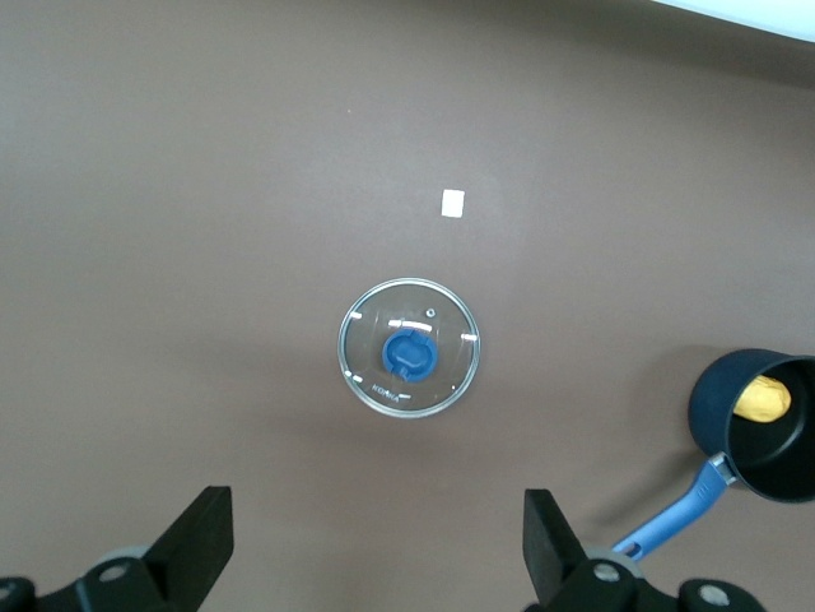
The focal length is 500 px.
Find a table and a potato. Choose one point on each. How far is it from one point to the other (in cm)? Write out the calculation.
Table: pixel (378, 541), depth ≈ 62.9 cm
Potato: pixel (762, 400), depth ≈ 57.4 cm
Gap across the image ≈ 49.1 cm
Depth gap = 62.9 − 57.4 = 5.5 cm
Total distance = √(gap across the image² + depth gap²) = √(49.1² + 5.5²) = 49.4 cm
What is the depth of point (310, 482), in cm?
61.8
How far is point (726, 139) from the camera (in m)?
0.591
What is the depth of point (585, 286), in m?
0.603
